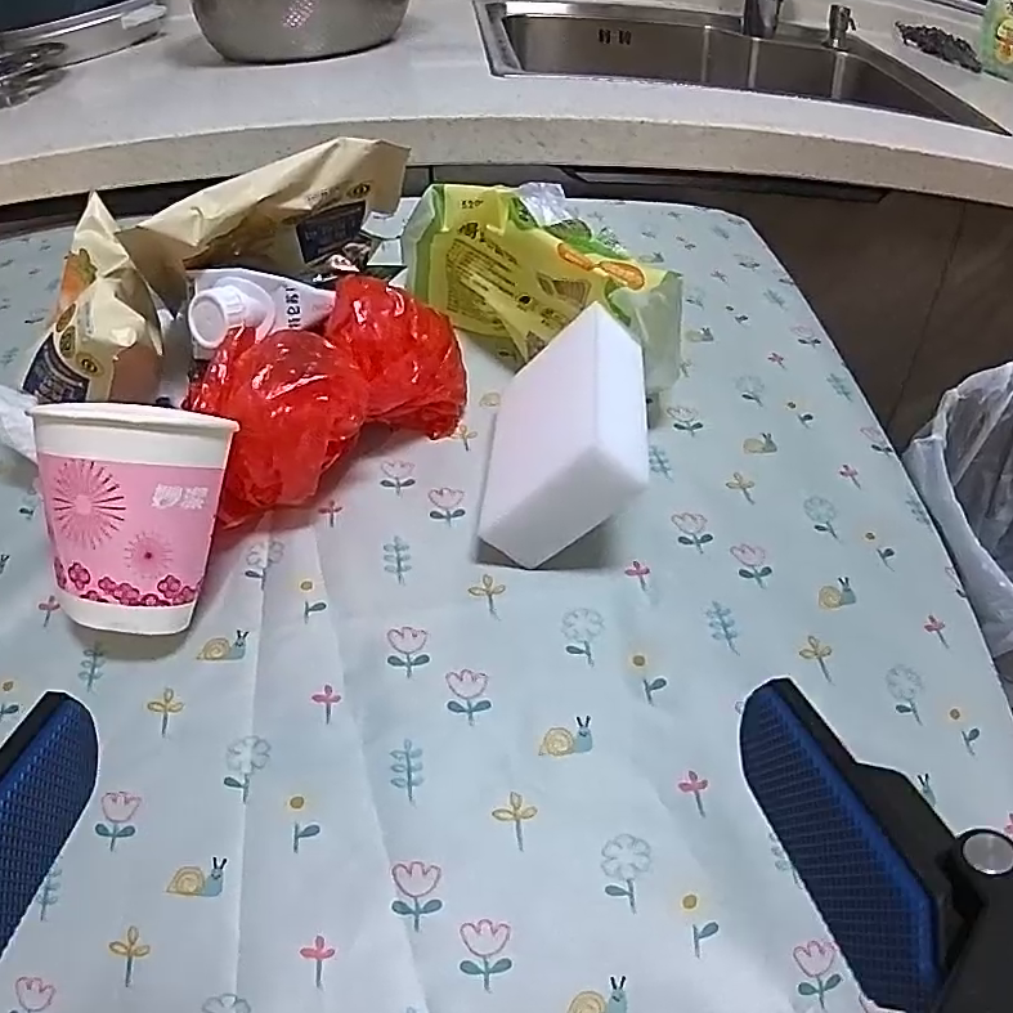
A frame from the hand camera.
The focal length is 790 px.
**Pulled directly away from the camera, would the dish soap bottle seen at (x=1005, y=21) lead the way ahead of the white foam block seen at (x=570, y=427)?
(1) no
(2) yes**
(2)

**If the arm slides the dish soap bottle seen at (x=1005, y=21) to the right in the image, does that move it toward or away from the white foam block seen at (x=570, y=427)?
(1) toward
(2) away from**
(2)

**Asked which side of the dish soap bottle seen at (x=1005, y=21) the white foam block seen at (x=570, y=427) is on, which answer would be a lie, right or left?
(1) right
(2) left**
(1)

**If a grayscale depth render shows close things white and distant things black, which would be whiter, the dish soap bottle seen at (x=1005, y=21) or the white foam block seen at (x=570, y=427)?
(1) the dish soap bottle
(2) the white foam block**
(2)

